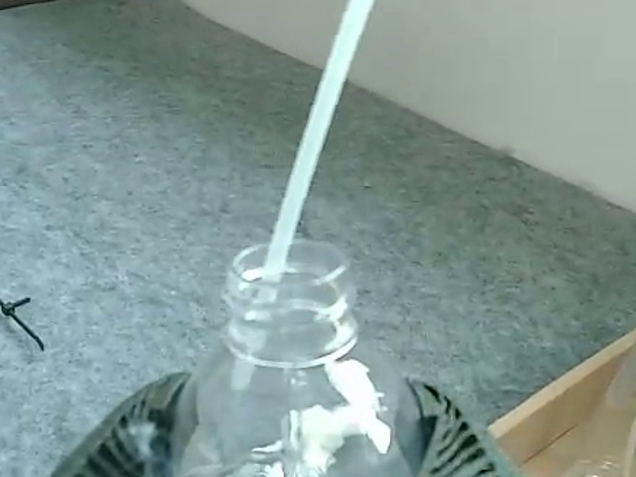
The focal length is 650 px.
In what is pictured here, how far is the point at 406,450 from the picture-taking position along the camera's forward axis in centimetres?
10.8

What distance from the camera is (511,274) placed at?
0.377 metres

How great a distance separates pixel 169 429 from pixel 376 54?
483 millimetres

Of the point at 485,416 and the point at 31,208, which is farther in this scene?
the point at 31,208

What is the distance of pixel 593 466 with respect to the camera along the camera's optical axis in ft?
0.894

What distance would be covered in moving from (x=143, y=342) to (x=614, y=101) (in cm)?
33.4

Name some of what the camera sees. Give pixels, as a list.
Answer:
- bottle (290, 313)

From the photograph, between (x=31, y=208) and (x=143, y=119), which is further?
(x=143, y=119)

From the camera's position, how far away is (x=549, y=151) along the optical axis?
47.7cm

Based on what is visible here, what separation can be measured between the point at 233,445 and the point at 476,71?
1.432 feet

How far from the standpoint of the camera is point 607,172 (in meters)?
0.454

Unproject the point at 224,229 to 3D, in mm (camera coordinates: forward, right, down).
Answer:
(386, -55, -6)

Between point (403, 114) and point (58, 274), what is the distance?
304 mm

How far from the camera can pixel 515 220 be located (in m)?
0.424

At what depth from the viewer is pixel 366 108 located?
0.534 metres

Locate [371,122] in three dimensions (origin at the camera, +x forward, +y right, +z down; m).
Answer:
(0.515, 0.042, -0.090)

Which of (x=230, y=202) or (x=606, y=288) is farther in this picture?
(x=230, y=202)

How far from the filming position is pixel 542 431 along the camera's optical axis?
0.855 feet
